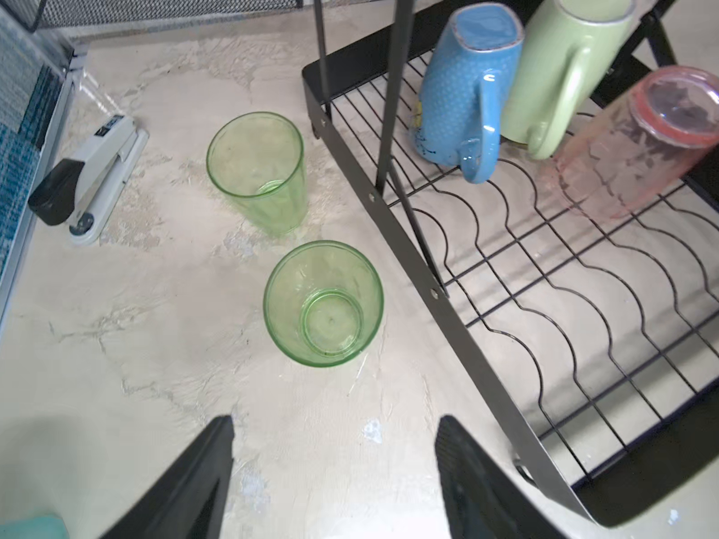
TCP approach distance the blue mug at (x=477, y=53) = 0.20 metres
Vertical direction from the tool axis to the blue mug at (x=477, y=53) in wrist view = up
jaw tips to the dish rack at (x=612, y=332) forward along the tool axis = 0.14 metres
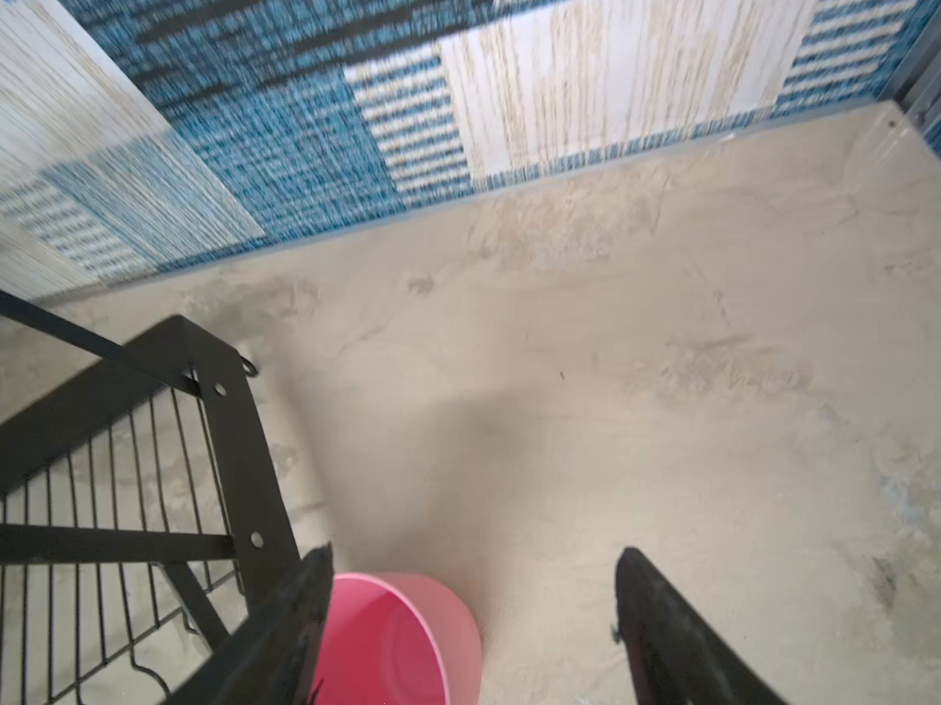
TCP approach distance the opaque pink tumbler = 0.07 metres
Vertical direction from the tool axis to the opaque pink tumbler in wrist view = down
